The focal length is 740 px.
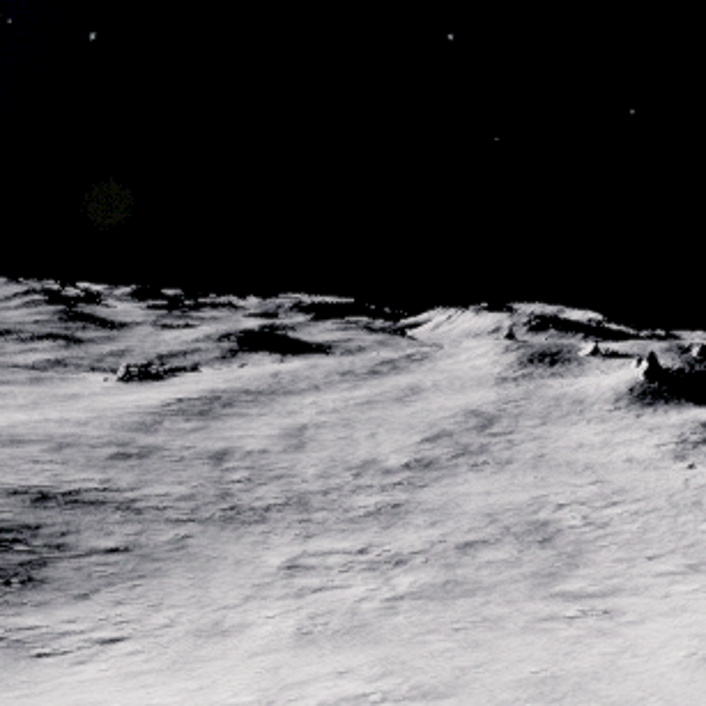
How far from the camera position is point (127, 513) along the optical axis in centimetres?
3917

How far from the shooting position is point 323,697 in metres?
18.0

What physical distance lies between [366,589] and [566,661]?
37.0 ft

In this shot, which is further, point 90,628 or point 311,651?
point 90,628

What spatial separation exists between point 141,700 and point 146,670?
2.65 meters

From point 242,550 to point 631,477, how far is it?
30005 mm

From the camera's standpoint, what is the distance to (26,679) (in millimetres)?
19753

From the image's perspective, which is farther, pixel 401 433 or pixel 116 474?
pixel 401 433

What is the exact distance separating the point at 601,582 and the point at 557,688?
14.6 m

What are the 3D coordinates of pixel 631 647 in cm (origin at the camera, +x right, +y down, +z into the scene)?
(760, 832, 2221)

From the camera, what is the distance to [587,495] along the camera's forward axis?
49.4 meters

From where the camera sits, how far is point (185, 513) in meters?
40.6

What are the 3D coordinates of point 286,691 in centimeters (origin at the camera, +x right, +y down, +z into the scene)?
(-181, 855, 1868)

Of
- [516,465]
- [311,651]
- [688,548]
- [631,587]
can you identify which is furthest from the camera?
[516,465]

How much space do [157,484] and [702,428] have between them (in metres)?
49.4

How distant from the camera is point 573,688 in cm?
1837

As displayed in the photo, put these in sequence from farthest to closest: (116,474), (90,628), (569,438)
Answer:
(569,438), (116,474), (90,628)

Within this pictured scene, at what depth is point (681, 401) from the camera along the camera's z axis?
3255 inches

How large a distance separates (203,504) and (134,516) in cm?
511

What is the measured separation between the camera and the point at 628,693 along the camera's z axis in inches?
707

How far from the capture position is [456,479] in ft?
176

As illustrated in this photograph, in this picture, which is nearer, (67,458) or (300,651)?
(300,651)

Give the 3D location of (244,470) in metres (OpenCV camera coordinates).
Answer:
(-8.30, 8.77, 53.85)
